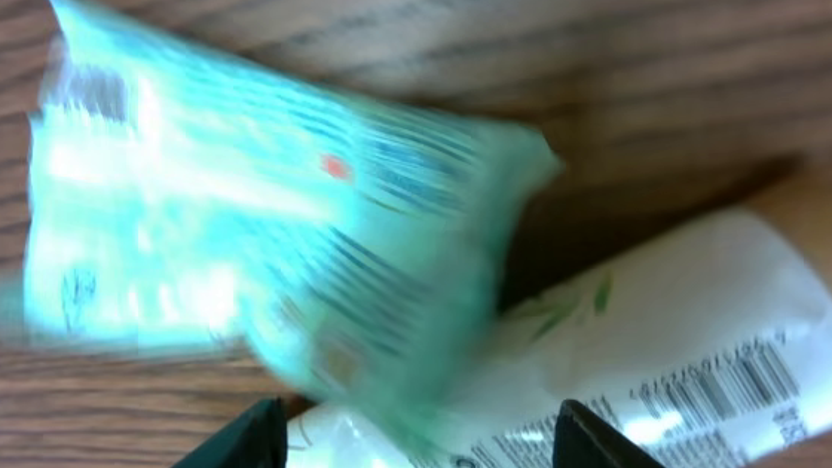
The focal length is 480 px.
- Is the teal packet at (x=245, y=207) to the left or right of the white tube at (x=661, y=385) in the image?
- left
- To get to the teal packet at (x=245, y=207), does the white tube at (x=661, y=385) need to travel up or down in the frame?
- up
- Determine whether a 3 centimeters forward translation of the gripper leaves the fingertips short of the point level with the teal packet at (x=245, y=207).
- yes
